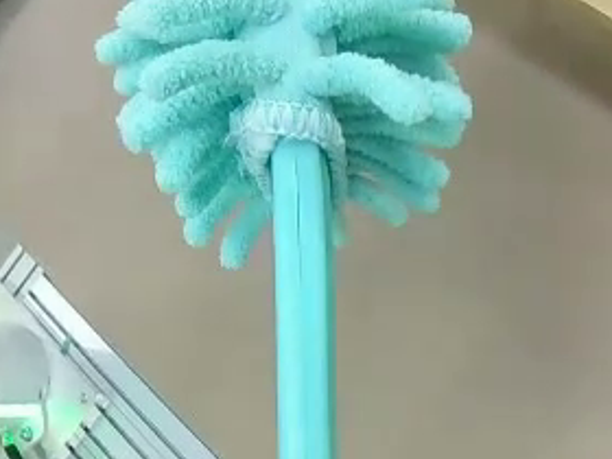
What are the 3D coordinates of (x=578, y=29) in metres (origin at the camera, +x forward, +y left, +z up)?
(0.611, -0.224, 0.167)

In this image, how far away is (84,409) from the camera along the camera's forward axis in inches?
32.51

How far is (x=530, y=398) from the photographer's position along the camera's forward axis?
0.548 meters

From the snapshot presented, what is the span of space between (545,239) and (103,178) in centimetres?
40.5

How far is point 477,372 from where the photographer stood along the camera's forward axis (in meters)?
0.566

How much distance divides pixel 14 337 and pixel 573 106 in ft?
2.068

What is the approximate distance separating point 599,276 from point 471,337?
0.351ft

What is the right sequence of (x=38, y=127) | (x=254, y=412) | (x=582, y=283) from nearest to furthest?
(x=582, y=283)
(x=254, y=412)
(x=38, y=127)

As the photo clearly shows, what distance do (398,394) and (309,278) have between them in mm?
477

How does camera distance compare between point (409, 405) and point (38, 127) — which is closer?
point (409, 405)

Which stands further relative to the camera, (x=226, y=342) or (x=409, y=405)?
(x=226, y=342)

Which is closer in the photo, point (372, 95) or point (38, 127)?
point (372, 95)

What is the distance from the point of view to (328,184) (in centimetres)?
12.9

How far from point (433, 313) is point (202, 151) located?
0.471m

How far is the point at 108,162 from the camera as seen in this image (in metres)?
0.733

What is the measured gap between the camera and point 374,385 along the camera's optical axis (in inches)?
23.24

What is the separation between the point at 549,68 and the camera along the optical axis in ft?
2.001

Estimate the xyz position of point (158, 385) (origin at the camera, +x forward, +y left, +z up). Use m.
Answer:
(0.652, 0.125, -0.132)

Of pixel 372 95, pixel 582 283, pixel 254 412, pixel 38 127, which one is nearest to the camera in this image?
pixel 372 95

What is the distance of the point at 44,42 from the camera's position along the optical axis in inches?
31.76

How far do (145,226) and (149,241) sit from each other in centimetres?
1.6

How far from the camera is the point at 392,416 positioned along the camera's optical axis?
22.81 inches

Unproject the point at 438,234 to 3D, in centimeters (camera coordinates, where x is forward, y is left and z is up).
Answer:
(60.6, -10.2, -0.3)
